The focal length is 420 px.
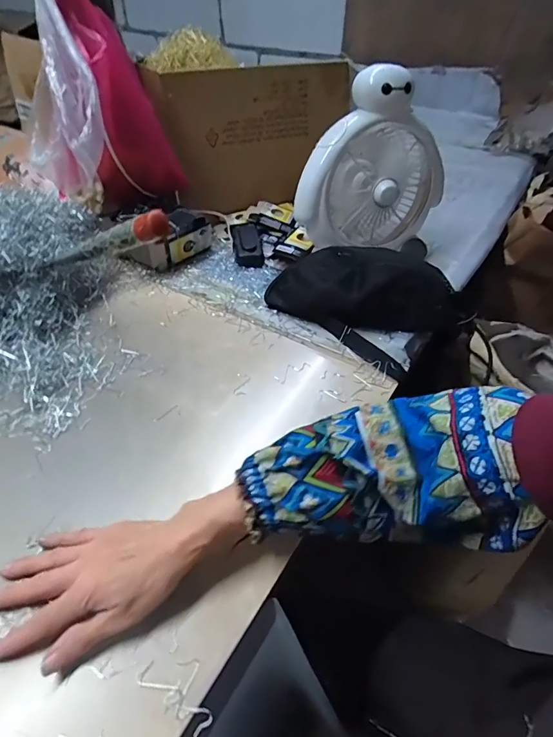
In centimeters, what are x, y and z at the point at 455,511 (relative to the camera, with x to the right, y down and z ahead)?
(12.9, 10.3, 29.9)

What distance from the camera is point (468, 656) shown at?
18.66 inches

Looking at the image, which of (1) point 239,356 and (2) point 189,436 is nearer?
(2) point 189,436

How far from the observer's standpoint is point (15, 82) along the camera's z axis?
954 mm

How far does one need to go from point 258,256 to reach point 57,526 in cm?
50.8

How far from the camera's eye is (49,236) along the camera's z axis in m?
0.563

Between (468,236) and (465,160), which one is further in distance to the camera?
(465,160)

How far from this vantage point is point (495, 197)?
3.069 feet

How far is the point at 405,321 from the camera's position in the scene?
0.561 m

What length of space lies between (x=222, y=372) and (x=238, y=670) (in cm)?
31.5

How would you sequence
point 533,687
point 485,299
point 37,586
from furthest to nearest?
point 485,299 → point 533,687 → point 37,586

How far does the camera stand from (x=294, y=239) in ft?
2.360

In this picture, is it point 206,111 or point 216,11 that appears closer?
point 206,111

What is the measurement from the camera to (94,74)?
56.1 cm

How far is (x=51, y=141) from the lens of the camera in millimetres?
602

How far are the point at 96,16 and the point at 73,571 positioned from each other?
0.674 meters

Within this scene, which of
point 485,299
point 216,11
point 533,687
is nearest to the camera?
point 533,687

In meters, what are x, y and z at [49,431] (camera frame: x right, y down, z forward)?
(-0.253, 0.071, 0.466)

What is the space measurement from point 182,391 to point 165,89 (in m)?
0.480

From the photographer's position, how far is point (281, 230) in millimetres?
792

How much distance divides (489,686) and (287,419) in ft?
1.146

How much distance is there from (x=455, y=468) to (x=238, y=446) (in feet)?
0.790

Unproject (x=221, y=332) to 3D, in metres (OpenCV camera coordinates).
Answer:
(-0.078, -0.051, 0.593)
